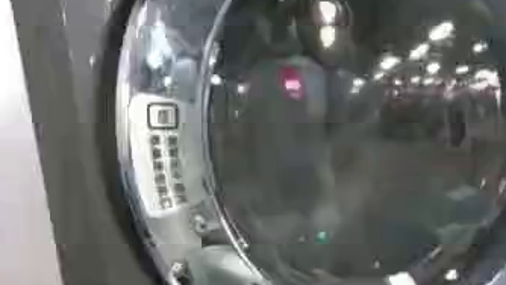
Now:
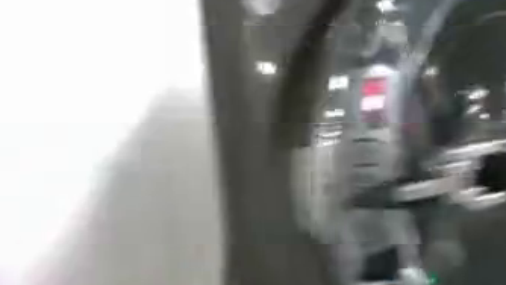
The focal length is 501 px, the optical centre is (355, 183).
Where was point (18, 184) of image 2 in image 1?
out of view
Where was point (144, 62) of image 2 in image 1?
[1, 24]
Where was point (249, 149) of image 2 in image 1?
[69, 112]
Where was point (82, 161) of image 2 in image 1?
out of view
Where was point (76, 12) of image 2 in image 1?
out of view
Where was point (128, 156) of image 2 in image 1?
out of view
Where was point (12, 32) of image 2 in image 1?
out of view
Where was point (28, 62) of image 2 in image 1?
out of view
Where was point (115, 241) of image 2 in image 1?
out of view
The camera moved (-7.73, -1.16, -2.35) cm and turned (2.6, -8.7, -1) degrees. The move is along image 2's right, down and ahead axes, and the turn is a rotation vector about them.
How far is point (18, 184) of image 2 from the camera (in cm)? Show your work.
Same point in image 1: out of view, so can't triangulate
Depth ≈ 118.8 cm
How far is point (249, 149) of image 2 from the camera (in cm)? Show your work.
Same point in image 1: (69, 112)
Lens distortion: small
Corrected for the turn = (69, 112) rotated by (-2.6, 8.7, 1) degrees = (165, 135)
Parallax in x = 165 - 249 = -84 px
Pixels from centre = 165 - 355 = -190 px
Depth = (focal length × move right - pixels from centre × move ahead) / parallax = (501 × (-7.73) - (-190) × (-2.35)) / (-84) = (-3872.73 - 446.5) / (-84) = -4319.23 / (-84) = 51.4 cm
